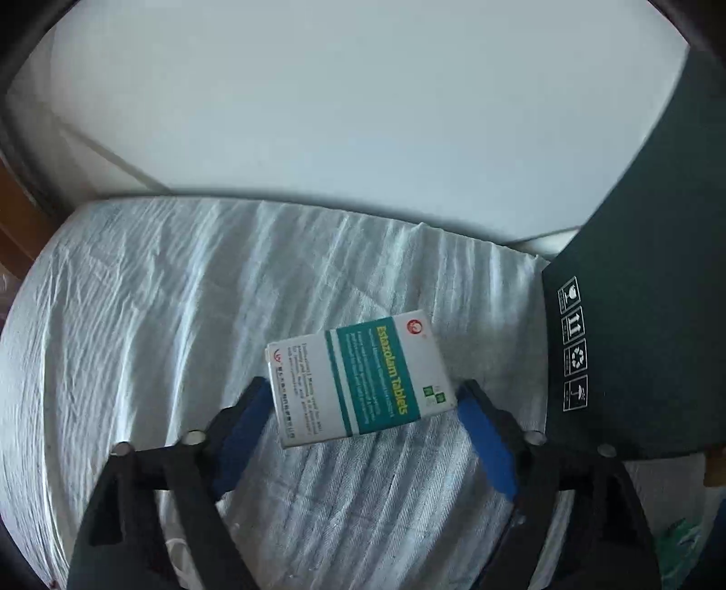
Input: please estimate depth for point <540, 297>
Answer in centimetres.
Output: Approximately 13.2 cm
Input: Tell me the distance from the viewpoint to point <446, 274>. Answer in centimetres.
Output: Approximately 13.9 cm
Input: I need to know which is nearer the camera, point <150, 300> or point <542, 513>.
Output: Point <542, 513>
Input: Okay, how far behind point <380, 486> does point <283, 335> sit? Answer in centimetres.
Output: Approximately 2.7 cm
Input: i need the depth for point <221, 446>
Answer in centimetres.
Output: Approximately 6.5 cm
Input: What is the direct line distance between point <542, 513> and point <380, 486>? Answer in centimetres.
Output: Approximately 7.3 cm
